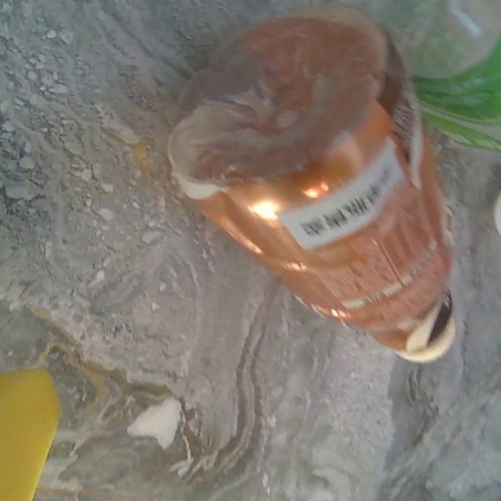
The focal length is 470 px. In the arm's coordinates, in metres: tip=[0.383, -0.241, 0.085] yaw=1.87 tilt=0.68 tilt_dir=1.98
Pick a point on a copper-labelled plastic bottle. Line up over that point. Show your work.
Copper-labelled plastic bottle: pixel (322, 193)
Spot straight below the gripper: (139, 270)
Offset right in the image ≈ 0.016 m
Offset up in the image ≈ 0.037 m
Image right, in the arm's axes = (cos(yaw), sin(yaw)) = (cos(1.87), sin(1.87)) = (-0.295, 0.956)
Image up, in the arm's axes = (-sin(yaw), cos(yaw)) = (-0.956, -0.295)
Move = offset right × image right + offset up × image up = 0.016 × (-0.295, 0.956) + 0.037 × (-0.956, -0.295) = (-0.040, 0.004) m
Goal = tip + move = (0.383, -0.241) + (-0.040, 0.004) = (0.343, -0.237) m
Distance to move = √((-0.040)² + 0.004²) = 0.040 m
Already lined up (within 0.02 m)? 0.040 ≥ 0.02, so no
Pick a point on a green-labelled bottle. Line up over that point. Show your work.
Green-labelled bottle: pixel (500, 63)
Spot straight below the gripper: (139, 270)
Offset right in the image ≈ 0.082 m
Offset up in the image ≈ 0.059 m
Image right, in the arm's axes = (cos(yaw), sin(yaw)) = (cos(1.87), sin(1.87)) = (-0.295, 0.956)
Image up, in the arm's axes = (-sin(yaw), cos(yaw)) = (-0.956, -0.295)
Move = offset right × image right + offset up × image up = 0.082 × (-0.295, 0.956) + 0.059 × (-0.956, -0.295) = (-0.081, 0.061) m
Goal = tip + move = (0.383, -0.241) + (-0.081, 0.061) = (0.302, -0.180) m
Distance to move = √((-0.081)² + 0.061²) = 0.101 m
Already lined up (within 0.02 m)? 0.101 ≥ 0.02, so no
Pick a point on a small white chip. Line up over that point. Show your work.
Small white chip: pixel (156, 421)
Spot straight below the gripper: (139, 270)
Offset right in the image ≈ -0.001 m
Offset up in the image ≈ -0.060 m
Image right, in the arm's axes = (cos(yaw), sin(yaw)) = (cos(1.87), sin(1.87)) = (-0.295, 0.956)
Image up, in the arm's axes = (-sin(yaw), cos(yaw)) = (-0.956, -0.295)
Move = offset right × image right + offset up × image up = -0.001 × (-0.295, 0.956) + (-0.060) × (-0.956, -0.295) = (0.058, 0.017) m
Goal = tip + move = (0.383, -0.241) + (0.058, 0.017) = (0.441, -0.224) m
Distance to move = √(0.058² + 0.017²) = 0.060 m
Already lined up (within 0.02 m)? 0.060 ≥ 0.02, so no
